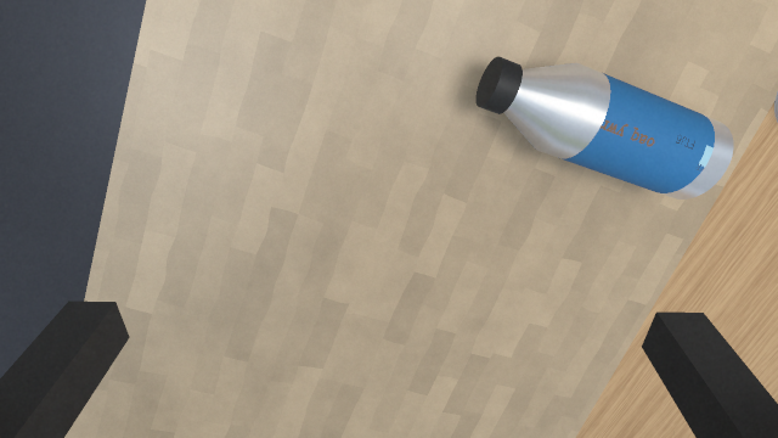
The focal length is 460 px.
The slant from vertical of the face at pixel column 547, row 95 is 63°.
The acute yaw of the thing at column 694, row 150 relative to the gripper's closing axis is 18°.
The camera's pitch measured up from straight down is 21°.
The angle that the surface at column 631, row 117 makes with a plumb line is 73°.
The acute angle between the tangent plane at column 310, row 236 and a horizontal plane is 0°.
